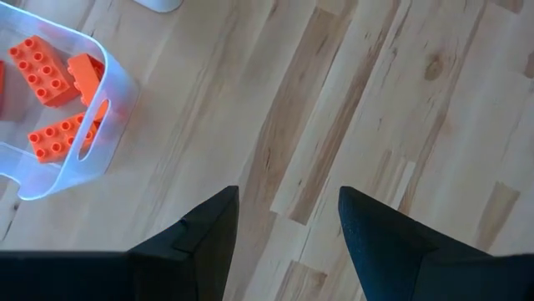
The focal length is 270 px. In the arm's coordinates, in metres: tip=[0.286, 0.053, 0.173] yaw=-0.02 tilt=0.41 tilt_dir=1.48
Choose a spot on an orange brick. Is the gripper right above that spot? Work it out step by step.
Orange brick: pixel (34, 55)
Where the gripper would land: (274, 181)
Gap right in the picture ≈ -0.233 m
Gap up in the picture ≈ 0.123 m
Picture right, in the arm's axes = (cos(yaw), sin(yaw)) = (cos(-0.02), sin(-0.02)) = (1.000, -0.020)
Picture up, in the arm's axes = (-sin(yaw), cos(yaw)) = (0.020, 1.000)
Move = gap right × picture right + gap up × picture up = -0.233 × (1.000, -0.020) + 0.123 × (0.020, 1.000) = (-0.231, 0.128) m
Goal = tip + move = (0.286, 0.053) + (-0.231, 0.128) = (0.055, 0.181) m
Distance to move = √((-0.231)² + 0.128²) = 0.264 m
Lined up (within 0.02 m)? 0.264 ≥ 0.02, so no
